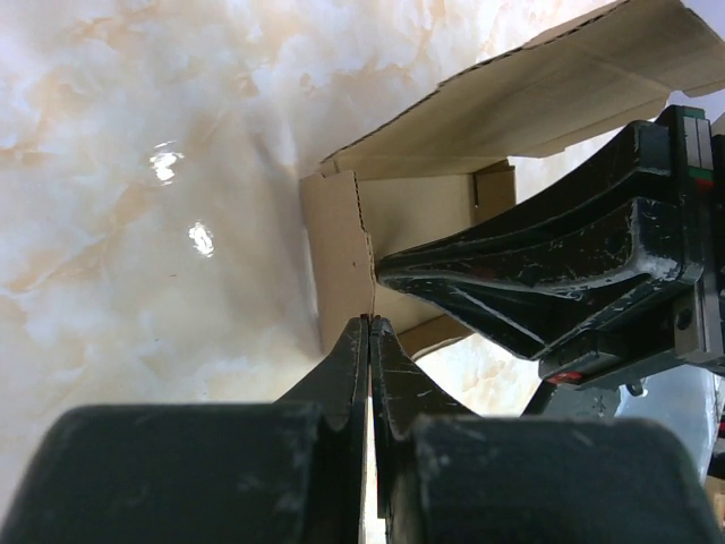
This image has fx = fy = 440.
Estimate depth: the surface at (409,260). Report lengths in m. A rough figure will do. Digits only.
0.20

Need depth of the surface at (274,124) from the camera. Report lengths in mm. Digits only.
175

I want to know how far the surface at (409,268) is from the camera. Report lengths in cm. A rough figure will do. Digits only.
20

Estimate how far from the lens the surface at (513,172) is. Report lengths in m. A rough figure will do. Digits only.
0.25

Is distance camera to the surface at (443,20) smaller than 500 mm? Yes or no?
yes

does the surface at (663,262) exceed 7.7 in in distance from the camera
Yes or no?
no

